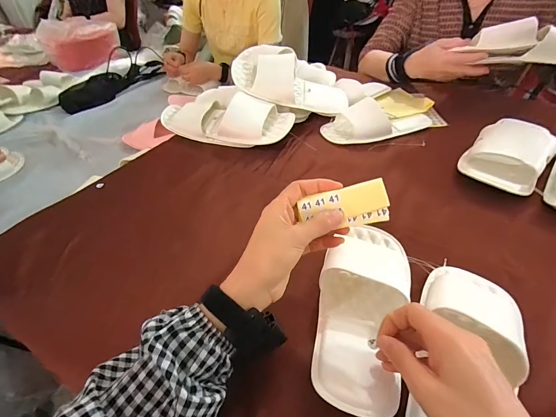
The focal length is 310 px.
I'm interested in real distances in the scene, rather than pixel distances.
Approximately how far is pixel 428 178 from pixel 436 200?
5.9 centimetres

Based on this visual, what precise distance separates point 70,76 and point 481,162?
1.392 m

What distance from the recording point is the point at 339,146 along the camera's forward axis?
640mm

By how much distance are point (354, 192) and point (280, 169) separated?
0.930ft

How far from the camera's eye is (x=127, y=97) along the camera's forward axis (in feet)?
3.511

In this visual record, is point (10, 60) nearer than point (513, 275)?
No

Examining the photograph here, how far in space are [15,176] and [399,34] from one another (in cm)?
107.4

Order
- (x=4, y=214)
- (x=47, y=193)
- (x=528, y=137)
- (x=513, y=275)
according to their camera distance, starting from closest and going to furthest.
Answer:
(x=513, y=275) → (x=528, y=137) → (x=4, y=214) → (x=47, y=193)

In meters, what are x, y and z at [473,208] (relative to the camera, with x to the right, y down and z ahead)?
(0.302, 0.002, 0.510)

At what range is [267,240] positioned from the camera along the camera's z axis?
11.16 inches

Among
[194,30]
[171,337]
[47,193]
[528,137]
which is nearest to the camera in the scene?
[171,337]

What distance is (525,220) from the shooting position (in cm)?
49.2

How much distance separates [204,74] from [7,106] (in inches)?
25.11

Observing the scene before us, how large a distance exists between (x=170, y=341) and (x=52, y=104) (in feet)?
3.608

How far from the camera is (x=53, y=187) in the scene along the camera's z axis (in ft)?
2.580

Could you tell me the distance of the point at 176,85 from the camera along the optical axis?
111.5cm

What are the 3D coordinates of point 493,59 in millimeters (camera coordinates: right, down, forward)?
(439, -302, 702)

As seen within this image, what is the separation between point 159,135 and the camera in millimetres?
805

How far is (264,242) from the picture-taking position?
0.283 metres

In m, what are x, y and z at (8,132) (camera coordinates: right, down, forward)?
(-0.807, -0.224, 0.880)

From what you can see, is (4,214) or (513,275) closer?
(513,275)

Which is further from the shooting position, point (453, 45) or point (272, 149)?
point (453, 45)

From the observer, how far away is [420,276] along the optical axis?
0.399m
